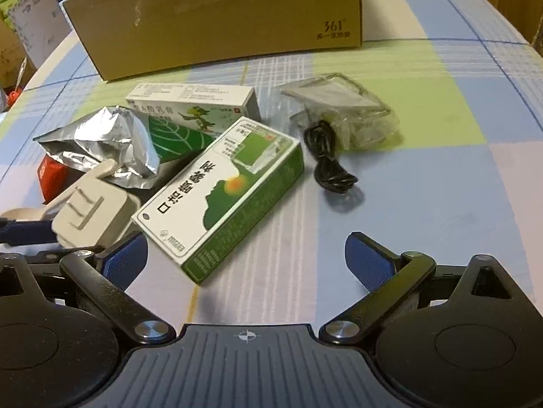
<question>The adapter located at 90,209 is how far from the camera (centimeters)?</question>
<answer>21.5 centimetres</answer>
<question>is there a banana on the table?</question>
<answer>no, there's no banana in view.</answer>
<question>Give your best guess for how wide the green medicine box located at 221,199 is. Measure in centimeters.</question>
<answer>6.1 centimetres</answer>
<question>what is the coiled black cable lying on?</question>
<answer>the checked tablecloth</answer>
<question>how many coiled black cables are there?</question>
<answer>just one</answer>
